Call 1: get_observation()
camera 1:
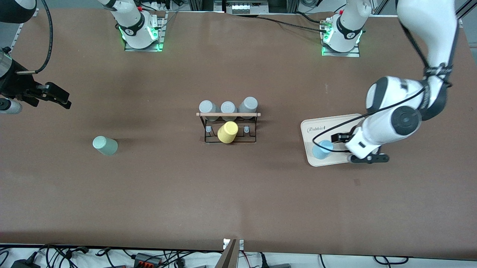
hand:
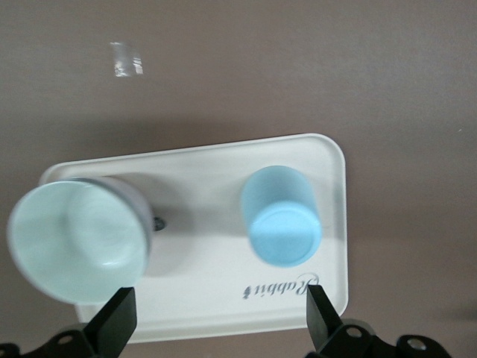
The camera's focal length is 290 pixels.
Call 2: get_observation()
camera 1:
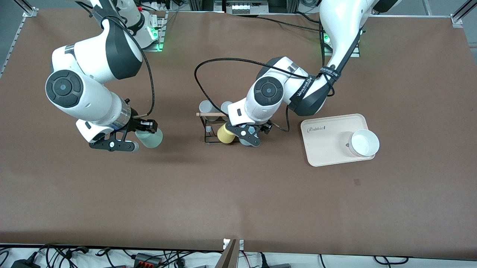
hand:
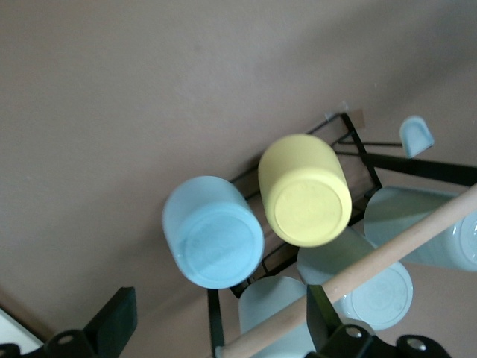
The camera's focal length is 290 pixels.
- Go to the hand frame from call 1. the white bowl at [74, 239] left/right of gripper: left
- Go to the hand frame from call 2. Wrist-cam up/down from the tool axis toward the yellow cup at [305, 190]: up
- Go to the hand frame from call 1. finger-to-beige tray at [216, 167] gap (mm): 150
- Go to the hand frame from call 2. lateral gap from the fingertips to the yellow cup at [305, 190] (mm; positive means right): 53
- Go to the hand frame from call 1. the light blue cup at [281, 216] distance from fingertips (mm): 76
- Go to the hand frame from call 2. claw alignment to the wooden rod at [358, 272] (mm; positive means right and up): 86, 2
